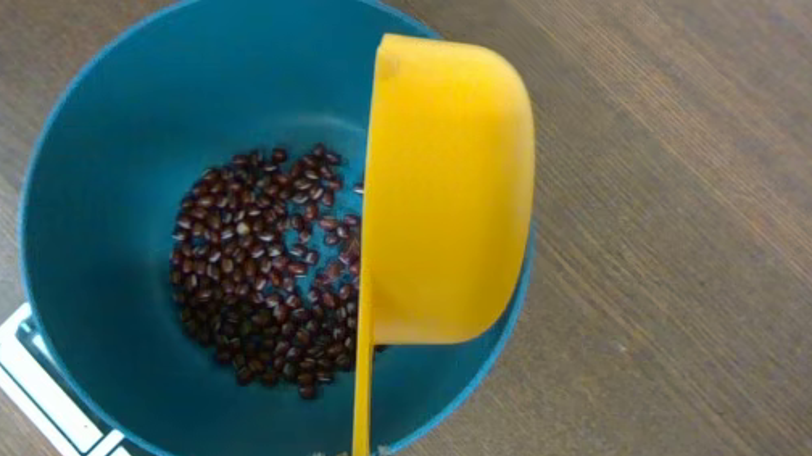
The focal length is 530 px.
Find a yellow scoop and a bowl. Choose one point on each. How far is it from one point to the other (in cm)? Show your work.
Yellow scoop: pixel (448, 166), depth ≈ 9.7 cm
Bowl: pixel (231, 78), depth ≈ 21.1 cm
Offset across the image ≈ 9.5 cm
Depth offset = 21.1 − 9.7 = 11.4 cm
Straight-line distance = √(offset across the image² + depth offset²) = √(9.5² + 11.4²) = 14.8 cm
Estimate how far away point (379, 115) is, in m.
0.10
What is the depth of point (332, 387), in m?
0.22
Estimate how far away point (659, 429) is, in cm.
27.2
